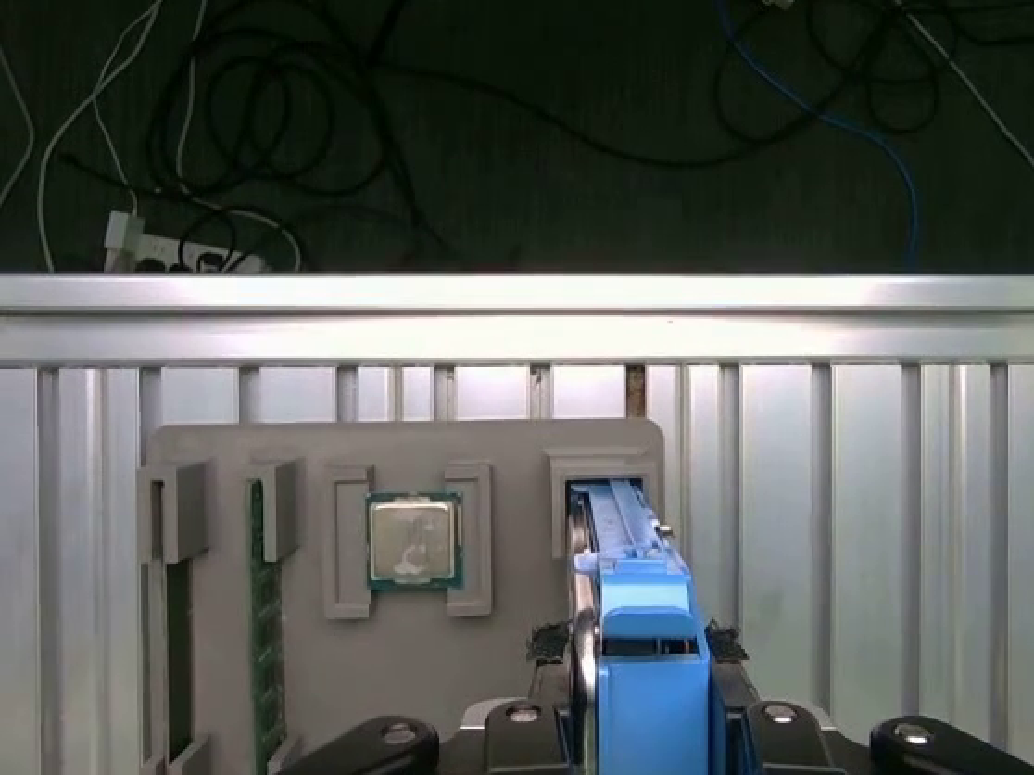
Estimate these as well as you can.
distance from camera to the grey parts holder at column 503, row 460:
29.4 centimetres
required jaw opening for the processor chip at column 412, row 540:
3.4 centimetres
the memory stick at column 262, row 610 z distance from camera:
27.0 centimetres
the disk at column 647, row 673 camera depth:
13.1 centimetres
